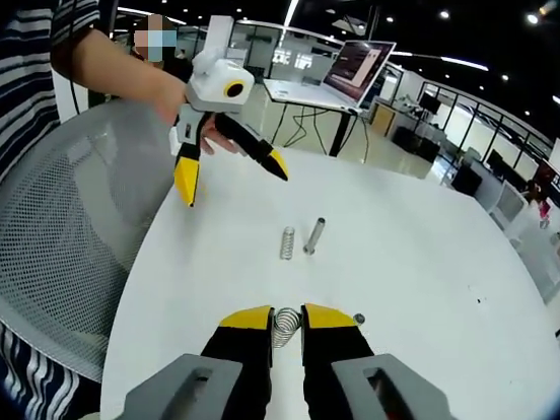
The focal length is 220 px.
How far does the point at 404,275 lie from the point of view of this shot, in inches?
11.4 in
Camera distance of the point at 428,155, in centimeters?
417.1 cm
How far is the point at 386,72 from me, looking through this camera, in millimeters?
4407 mm
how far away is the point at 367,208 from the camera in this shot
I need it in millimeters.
419 mm
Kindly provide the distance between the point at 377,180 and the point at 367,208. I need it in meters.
0.178 m
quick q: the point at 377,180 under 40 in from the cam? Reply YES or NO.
YES
